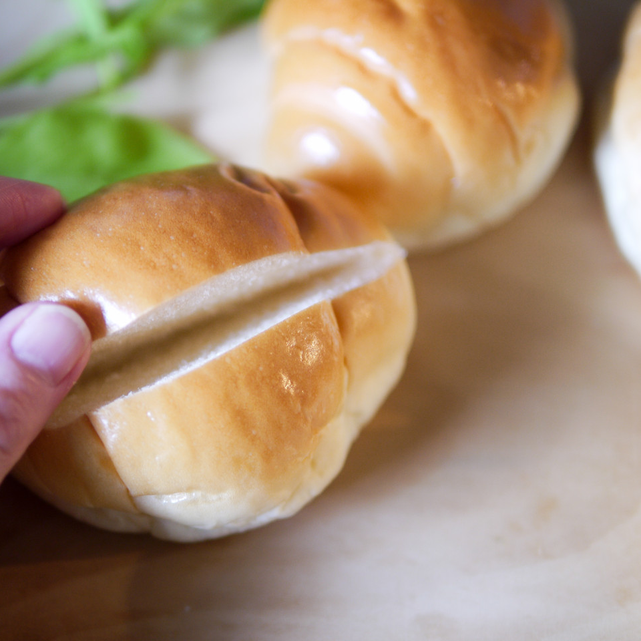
depth offset the point at (545,95) relative to the bread roll at (230,396) ... 54 millimeters
depth offset the point at (422,203) relative to the point at (177,425) ... 52 millimeters
Distance (the point at (177,425), the bread roll at (230,396)) ... 11 millimeters
distance between the point at (464,348) and the point at (545,95) ... 66 millimeters
the point at (464,348) depth ... 216 millimeters
